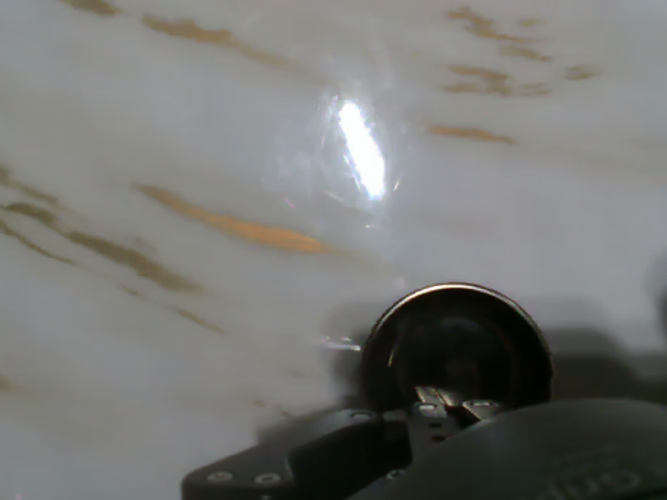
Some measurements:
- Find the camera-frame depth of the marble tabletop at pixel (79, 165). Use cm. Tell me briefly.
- It's roughly 23.1 cm from the lens.
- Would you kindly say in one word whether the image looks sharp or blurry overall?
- Blurry
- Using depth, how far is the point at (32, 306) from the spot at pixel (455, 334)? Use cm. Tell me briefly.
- It comes to 15.4 cm.
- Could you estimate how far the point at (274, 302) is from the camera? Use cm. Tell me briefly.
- The camera is 23.0 cm from the point at (274, 302).
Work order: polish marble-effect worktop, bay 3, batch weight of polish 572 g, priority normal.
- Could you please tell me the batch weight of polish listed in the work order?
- The batch weight of polish listed is 572 g.
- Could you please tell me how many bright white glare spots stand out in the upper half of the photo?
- There is one bright white glare spot.
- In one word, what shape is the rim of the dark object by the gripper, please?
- Round
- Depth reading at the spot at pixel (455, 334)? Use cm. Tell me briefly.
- 21.3 cm or so.
